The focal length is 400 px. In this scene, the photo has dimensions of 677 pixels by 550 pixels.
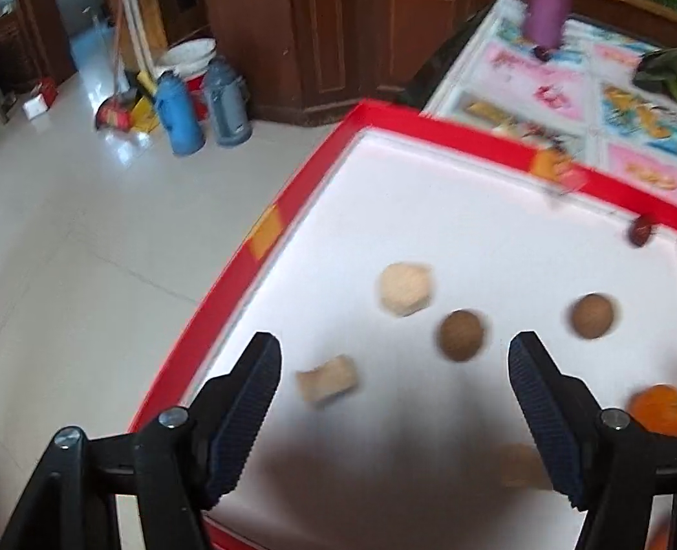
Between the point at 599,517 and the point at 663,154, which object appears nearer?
the point at 599,517

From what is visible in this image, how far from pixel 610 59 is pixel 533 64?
0.519 ft

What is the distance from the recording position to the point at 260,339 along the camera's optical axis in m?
0.11

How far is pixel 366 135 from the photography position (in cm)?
26.9

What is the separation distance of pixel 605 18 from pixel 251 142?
55.65 inches

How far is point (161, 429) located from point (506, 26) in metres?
0.58

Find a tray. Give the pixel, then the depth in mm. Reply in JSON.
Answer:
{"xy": [262, 232], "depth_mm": 194}

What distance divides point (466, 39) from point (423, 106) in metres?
0.19

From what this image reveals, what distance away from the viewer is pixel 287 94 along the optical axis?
1478mm

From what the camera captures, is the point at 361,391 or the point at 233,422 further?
the point at 361,391

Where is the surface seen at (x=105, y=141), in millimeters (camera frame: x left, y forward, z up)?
(1241, 1736, 649)

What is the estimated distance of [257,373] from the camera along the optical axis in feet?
0.33

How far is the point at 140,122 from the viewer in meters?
1.72

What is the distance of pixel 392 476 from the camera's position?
0.481 feet

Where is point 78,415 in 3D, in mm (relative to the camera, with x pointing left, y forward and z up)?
(767, 926, -418)

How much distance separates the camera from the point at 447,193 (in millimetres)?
238

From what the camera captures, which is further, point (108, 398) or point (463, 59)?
point (108, 398)

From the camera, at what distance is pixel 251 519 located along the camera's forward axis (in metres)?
0.14
